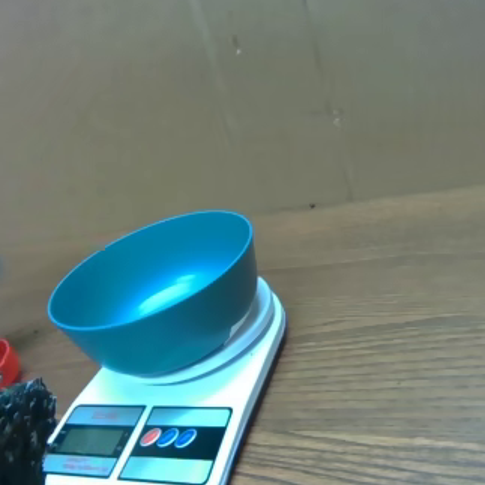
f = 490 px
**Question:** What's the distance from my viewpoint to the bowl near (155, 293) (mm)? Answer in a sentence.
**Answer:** The depth is 461 millimetres.

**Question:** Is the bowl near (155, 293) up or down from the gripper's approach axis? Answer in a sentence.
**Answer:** It's down in the gripper's frame.

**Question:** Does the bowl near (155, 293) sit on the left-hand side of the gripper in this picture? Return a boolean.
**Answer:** true

